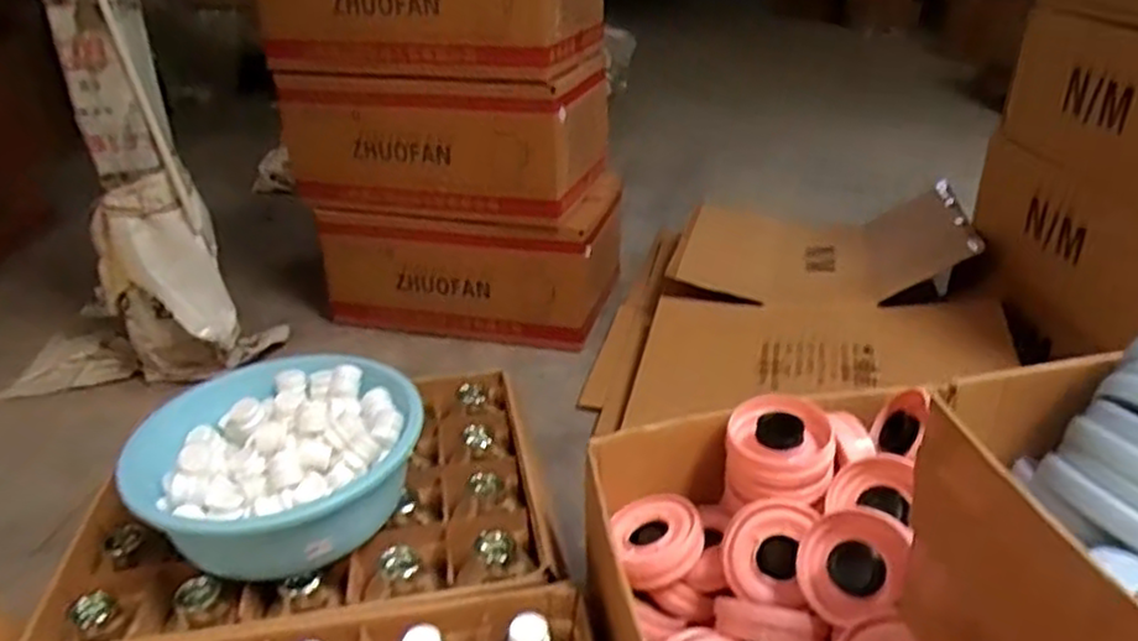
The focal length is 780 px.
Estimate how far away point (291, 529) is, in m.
0.983
